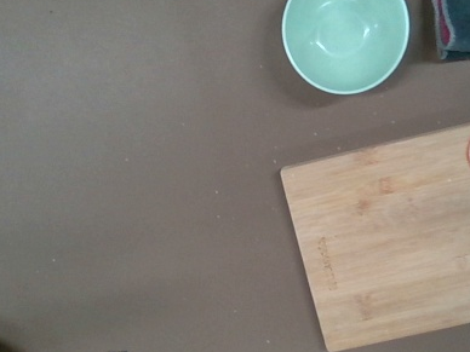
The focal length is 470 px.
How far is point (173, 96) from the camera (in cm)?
51.2
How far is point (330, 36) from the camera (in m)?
0.48
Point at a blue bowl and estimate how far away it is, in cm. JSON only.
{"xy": [344, 22], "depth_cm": 48.0}
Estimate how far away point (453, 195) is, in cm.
52.7
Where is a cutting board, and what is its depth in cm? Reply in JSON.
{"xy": [403, 231], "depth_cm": 53.8}
